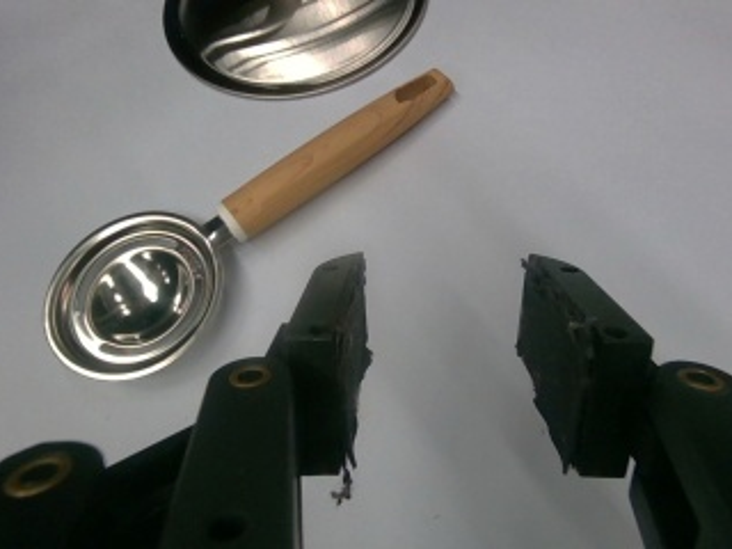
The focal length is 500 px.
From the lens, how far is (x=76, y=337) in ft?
0.669

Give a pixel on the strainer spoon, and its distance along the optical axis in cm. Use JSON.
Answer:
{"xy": [195, 268], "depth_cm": 21.0}

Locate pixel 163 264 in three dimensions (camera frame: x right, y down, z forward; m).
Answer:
(-0.084, -0.004, 0.212)

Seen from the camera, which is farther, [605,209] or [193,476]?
[605,209]

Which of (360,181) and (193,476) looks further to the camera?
(360,181)

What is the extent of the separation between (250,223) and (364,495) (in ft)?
0.377

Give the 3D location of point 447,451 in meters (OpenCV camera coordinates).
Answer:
(0.030, 0.065, 0.181)

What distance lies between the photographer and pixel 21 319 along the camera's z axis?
8.78 inches

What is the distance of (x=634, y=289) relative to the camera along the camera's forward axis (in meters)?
0.194

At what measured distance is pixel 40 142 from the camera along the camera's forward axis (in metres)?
0.260

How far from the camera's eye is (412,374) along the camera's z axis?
0.193 metres

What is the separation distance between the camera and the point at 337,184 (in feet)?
0.751

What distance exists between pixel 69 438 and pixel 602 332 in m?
0.206

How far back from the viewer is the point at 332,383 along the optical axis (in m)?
0.077

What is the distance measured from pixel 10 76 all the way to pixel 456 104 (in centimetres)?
24.2

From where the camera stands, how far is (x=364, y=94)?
0.808ft

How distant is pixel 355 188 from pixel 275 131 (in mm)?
53
